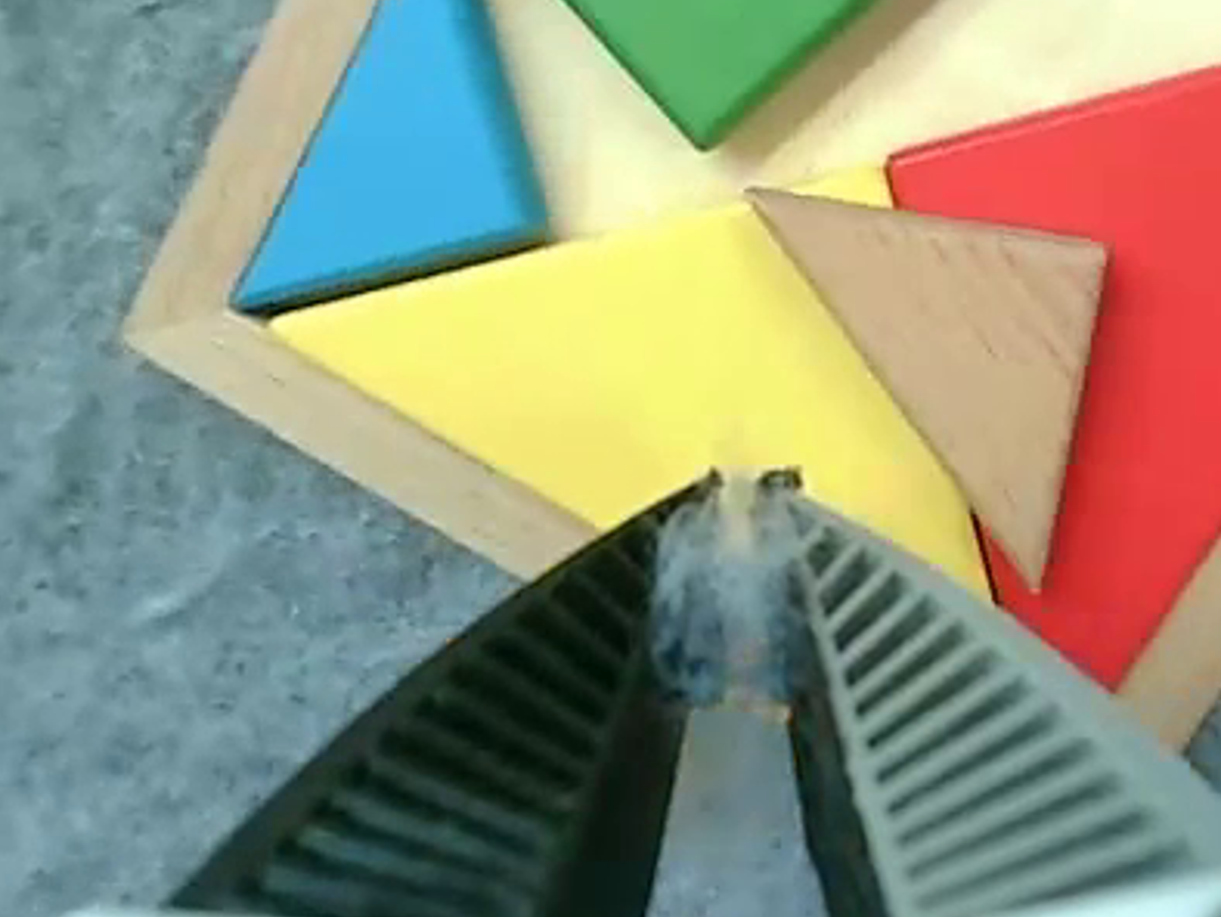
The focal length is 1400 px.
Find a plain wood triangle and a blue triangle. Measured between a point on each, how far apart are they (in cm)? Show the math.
Plain wood triangle: at (968, 317), depth ≈ 14.1 cm
Blue triangle: at (416, 178), depth ≈ 14.7 cm
Gap in the image plane ≈ 5.9 cm
Depth gap = 14.7 - 14.1 = 0.6 cm
Straight-line distance = √(gap in the image plane² + depth gap²) = √(5.9² + 0.6²) = 5.9 cm
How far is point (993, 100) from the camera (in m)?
0.143
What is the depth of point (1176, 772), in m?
0.091
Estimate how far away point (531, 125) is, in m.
0.150
